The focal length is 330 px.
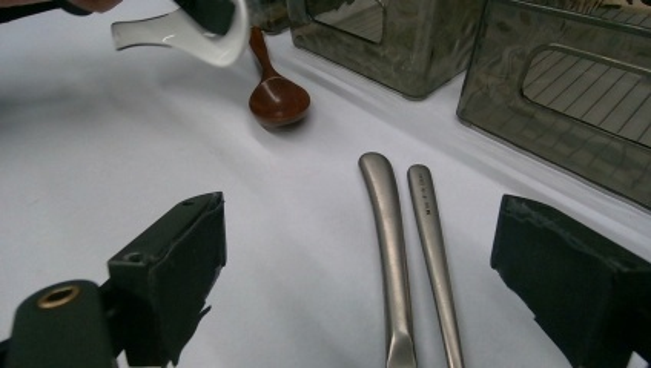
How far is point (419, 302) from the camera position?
14.1 cm

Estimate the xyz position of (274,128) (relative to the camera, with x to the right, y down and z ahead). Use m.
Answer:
(-0.035, -0.039, 0.231)

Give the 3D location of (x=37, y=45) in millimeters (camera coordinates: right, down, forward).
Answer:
(-322, -156, 371)

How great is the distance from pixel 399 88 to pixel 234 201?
0.461 ft

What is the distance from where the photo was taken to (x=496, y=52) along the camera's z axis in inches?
6.89

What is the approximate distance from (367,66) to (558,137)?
0.446 feet

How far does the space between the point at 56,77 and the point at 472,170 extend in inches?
14.77

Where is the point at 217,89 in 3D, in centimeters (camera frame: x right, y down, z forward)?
(-8.9, -7.8, 27.4)

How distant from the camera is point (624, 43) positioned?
135mm

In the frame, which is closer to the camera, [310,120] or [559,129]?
[559,129]

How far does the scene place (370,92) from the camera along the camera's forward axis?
0.820 feet

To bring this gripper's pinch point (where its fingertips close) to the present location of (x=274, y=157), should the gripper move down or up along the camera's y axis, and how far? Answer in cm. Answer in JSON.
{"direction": "up", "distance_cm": 2.3}

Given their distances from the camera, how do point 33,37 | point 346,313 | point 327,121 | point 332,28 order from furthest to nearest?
point 33,37
point 332,28
point 327,121
point 346,313

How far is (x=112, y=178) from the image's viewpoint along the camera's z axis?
21.1 centimetres

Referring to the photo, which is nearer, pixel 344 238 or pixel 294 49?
pixel 344 238

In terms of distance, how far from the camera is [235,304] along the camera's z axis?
0.482 ft

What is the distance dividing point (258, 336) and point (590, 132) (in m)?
0.181

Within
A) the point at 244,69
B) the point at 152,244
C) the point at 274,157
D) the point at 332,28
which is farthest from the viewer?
the point at 244,69

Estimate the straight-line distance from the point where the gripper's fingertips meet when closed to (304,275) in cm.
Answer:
5.7

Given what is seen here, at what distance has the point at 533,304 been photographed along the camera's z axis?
83mm

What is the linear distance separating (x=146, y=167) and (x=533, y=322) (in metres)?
0.224

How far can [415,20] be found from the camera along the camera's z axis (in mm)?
201

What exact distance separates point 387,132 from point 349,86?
6.3cm

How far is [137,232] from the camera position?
0.180 metres

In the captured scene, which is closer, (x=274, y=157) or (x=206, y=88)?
(x=274, y=157)

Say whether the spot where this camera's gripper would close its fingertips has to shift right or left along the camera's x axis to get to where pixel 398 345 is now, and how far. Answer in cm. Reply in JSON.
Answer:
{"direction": "right", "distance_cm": 1.9}

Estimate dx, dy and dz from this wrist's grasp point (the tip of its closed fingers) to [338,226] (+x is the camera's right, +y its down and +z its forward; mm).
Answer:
(-2, 15, 58)
